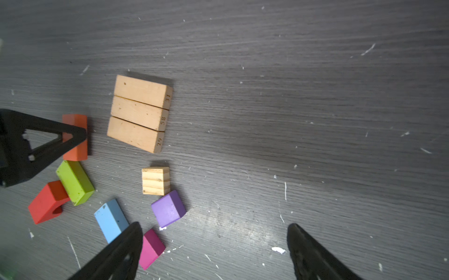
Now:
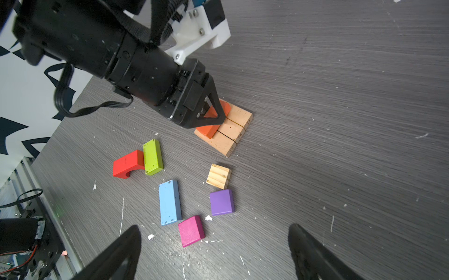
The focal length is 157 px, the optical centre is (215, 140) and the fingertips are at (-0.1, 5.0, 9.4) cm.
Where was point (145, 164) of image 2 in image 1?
[68, 194]
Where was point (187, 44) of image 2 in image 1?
out of view
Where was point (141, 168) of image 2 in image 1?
[66, 201]
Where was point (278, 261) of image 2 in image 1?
[242, 246]
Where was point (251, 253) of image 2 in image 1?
[214, 248]
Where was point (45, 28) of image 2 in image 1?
out of view
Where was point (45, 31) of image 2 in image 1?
out of view
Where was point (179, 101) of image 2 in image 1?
out of view
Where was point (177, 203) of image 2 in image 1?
[123, 225]
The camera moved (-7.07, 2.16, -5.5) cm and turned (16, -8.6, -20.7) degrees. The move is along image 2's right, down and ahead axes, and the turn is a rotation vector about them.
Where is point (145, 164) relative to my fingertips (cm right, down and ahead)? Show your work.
In image 1: (68, 194)
Lens distortion: small
Corrected for the turn = (68, 194) rotated by (-16, 8.6, 20.7) degrees = (81, 185)
Shift in x = 81 - 145 = -64 px
Pixels from centre = 81 - 215 = -134 px
Depth = (focal length * move right - pixels from centre * move ahead) / shift = (157 * (-7.07) - (-134) * (-5.5)) / (-64) = (-1109.99 - 737) / (-64) = -1846.99 / (-64) = 28.9 cm
Right of the camera ≈ -12.9 cm
Down from the camera ≈ 4.1 cm
From the fingertips = (right, down, depth) - fingertips = (-12.9, 4.1, 28.9) - (-0.1, 5.0, 9.4) = (-12.8, -0.9, 19.5) cm
Between the fingers? no
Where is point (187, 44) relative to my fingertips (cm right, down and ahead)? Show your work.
In image 1: out of view, so can't triangulate
Estimated depth ≈ 17.8 cm
Right of the camera ≈ -3.1 cm
Down from the camera ≈ -10.2 cm
From the fingertips = (right, down, depth) - fingertips = (-3.1, -10.2, 17.8) - (-0.1, 5.0, 9.4) = (-3.0, -15.2, 8.4) cm
Between the fingers? no
